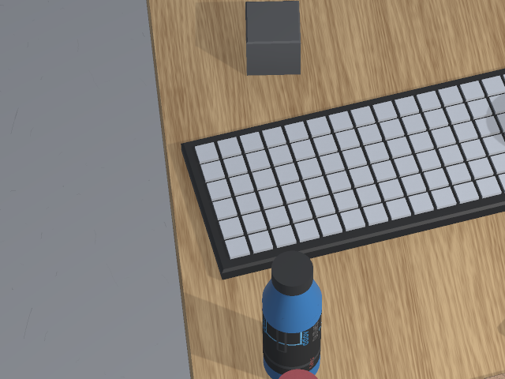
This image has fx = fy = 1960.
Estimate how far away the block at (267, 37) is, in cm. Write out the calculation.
Actual size ~ 4.4 cm
Edges: (246, 38), (300, 37)
Size in pixels = sqrt((300 - 246)**2 + (38 - 37)**2) = 54 px
Depth = focal length * actual size / size in pixels = 1960 * 4.4 / 54 = 159.7 cm
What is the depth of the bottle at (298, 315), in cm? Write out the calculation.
Actual size ~ 4.3 cm
Edges: (262, 315), (321, 315)
Size in pixels = 321 - 262 = 59 px
Depth = focal length * actual size / size in pixels = 1960 * 4.3 / 59 = 142.8 cm
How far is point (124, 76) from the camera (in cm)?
282.1
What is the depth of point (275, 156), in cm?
159.3
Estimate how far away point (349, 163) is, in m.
1.589
